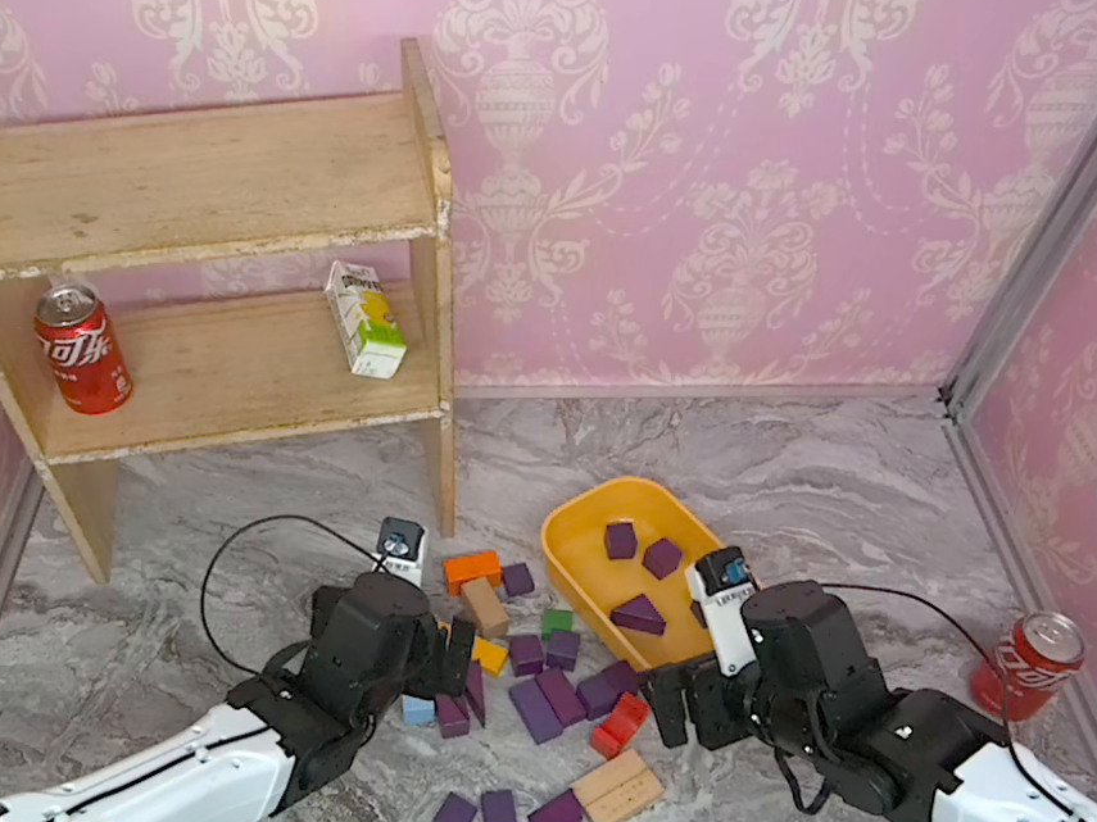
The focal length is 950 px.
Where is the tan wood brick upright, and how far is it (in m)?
(489, 612), 1.000 m
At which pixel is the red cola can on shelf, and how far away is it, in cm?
(75, 336), 83.9 cm
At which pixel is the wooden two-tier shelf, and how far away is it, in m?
(208, 371), 0.959 m
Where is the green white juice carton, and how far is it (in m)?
(365, 317), 0.925 m
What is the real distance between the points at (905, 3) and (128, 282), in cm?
87.0
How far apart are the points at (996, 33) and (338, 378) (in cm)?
70.7
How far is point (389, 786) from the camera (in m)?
0.908
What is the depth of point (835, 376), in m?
1.251
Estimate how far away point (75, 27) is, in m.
0.904
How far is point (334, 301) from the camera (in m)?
0.975
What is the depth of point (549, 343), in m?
1.205
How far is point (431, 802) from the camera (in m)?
0.895
